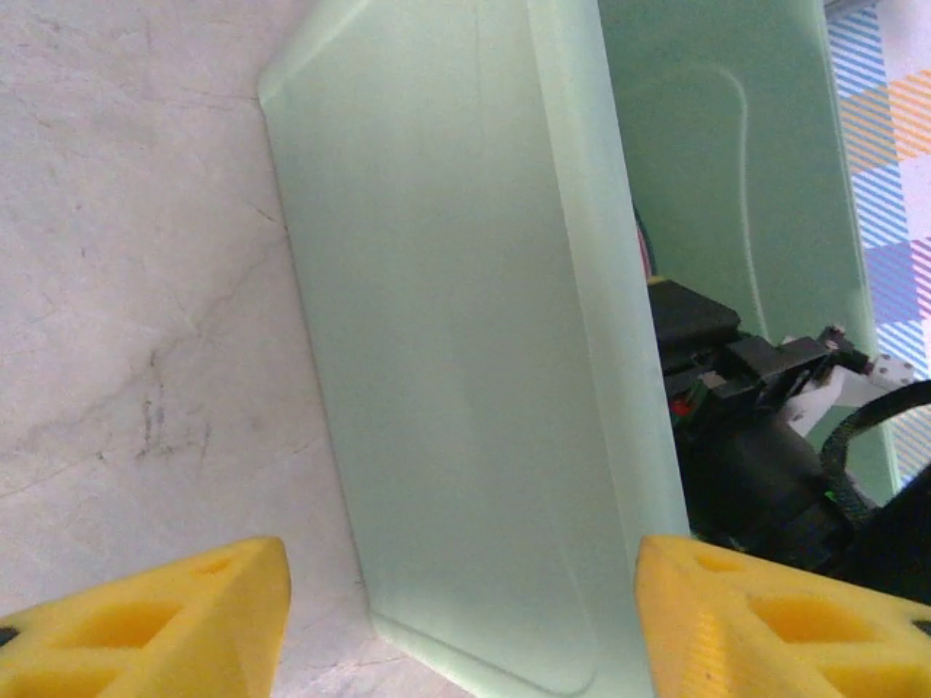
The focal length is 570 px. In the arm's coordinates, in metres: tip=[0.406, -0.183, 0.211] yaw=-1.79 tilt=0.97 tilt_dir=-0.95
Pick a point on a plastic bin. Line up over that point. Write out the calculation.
Plastic bin: at (447, 151)
Where the gripper would land: (129, 509)
Gap right in the image ~ 0.044 m
Gap up in the image ~ 0.114 m
Image right, in the arm's axes = (cos(yaw), sin(yaw)) = (cos(-1.79), sin(-1.79)) = (-0.217, -0.976)
Image up, in the arm's axes = (-sin(yaw), cos(yaw)) = (0.976, -0.217)
Move = gap right * image right + gap up * image up = 0.044 * (-0.217, -0.976) + 0.114 * (0.976, -0.217) = (0.102, -0.068) m
New position = tip + move = (0.406, -0.183) + (0.102, -0.068) = (0.508, -0.251) m
Length of the move = sqrt(0.102**2 + (-0.068)**2) = 0.123 m
Lined up to begin with (within 0.02 m)? 0.123 >= 0.02, so no
